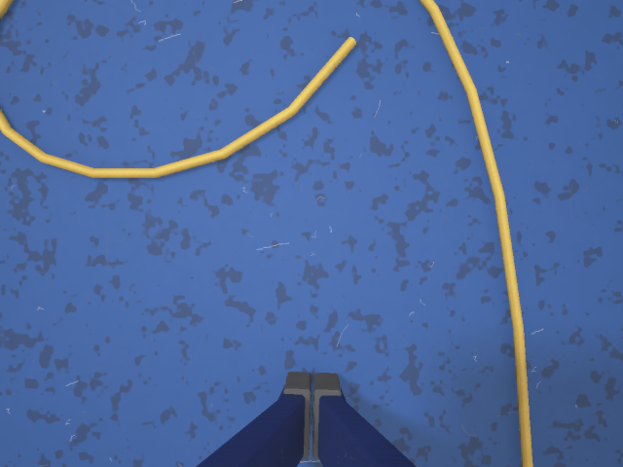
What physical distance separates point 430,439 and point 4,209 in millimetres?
170

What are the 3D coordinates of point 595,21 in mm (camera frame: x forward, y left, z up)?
(142, -101, 76)

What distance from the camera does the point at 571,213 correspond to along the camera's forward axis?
14.1cm

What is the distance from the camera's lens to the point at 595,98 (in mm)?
142

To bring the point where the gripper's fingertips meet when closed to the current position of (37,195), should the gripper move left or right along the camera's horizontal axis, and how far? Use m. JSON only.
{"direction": "left", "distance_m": 0.097}

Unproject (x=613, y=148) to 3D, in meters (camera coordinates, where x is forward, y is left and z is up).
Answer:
(0.142, -0.108, 0.030)

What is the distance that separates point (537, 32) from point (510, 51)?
12 millimetres

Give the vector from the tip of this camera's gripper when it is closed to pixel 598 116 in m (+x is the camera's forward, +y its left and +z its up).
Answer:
(0.004, -0.102, 0.101)

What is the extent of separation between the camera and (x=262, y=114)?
0.462ft

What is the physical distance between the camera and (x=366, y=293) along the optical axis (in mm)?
141

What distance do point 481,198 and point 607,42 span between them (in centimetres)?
7.2

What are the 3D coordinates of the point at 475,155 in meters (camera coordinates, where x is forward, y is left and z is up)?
(0.141, -0.058, 0.028)

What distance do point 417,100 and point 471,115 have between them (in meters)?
0.020

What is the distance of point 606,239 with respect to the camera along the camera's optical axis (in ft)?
0.464

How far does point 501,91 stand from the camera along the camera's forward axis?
5.58 inches

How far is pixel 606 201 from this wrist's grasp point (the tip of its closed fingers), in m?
0.126

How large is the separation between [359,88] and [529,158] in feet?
0.214

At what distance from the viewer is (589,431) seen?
14.1cm

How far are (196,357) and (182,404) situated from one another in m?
0.017

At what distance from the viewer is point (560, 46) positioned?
0.142 meters

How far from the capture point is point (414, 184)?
0.141 meters
